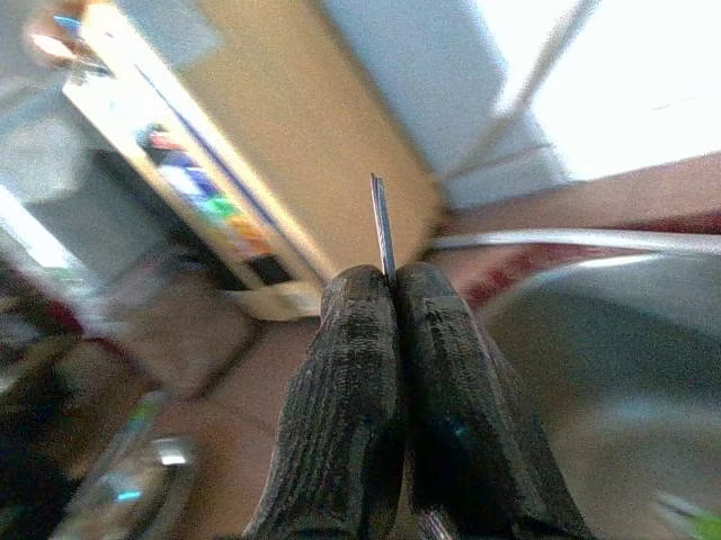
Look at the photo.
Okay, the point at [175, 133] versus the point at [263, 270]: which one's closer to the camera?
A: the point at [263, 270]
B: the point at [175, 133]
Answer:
B
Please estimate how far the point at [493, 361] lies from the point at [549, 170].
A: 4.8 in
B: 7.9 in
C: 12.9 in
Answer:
C
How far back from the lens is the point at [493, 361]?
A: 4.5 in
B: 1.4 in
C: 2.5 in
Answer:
C
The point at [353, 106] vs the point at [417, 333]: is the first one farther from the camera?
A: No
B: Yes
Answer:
B
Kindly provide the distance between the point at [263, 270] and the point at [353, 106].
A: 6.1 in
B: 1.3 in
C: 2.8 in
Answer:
A
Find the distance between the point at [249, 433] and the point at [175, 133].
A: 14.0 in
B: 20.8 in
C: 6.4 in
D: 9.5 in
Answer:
D
